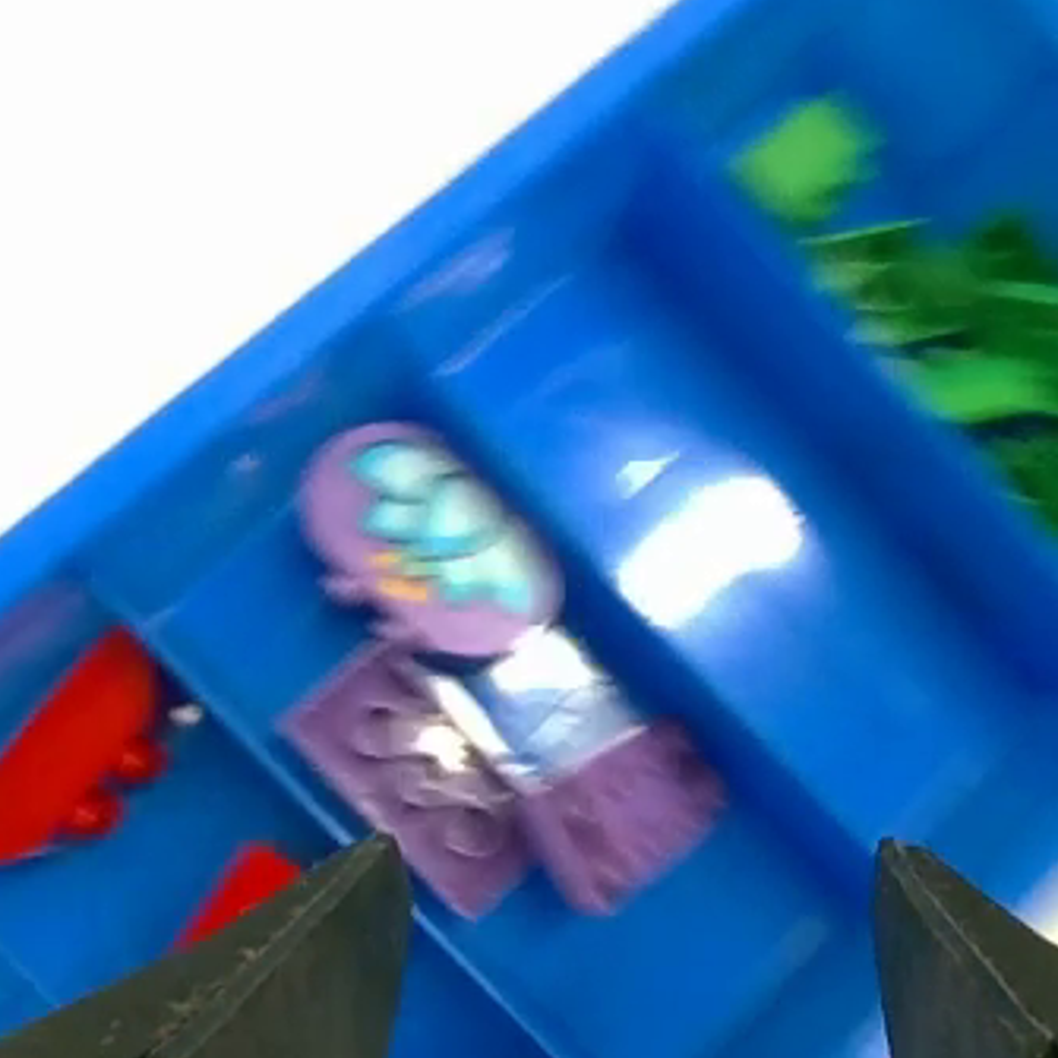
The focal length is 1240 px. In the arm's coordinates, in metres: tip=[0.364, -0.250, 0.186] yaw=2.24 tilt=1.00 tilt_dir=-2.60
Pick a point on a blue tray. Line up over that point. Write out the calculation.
Blue tray: pixel (949, 680)
Going straight down, the gripper lands at: (543, 867)
Gap right in the picture ≈ 0.117 m
Gap up in the picture ≈ 0.051 m
Picture right, in the arm's axes = (cos(yaw), sin(yaw)) = (cos(2.24), sin(2.24)) = (-0.620, 0.784)
Picture up, in the arm's axes = (-sin(yaw), cos(yaw)) = (-0.784, -0.620)
Move = gap right * picture right + gap up * picture up = 0.117 * (-0.620, 0.784) + 0.051 * (-0.784, -0.620) = (-0.113, 0.060) m
Goal = tip + move = (0.364, -0.250) + (-0.113, 0.060) = (0.251, -0.190) m
Distance to move = sqrt((-0.113)^2 + 0.060^2) = 0.128 m
Already lined up (within 0.02 m)? 0.128 >= 0.02, so no
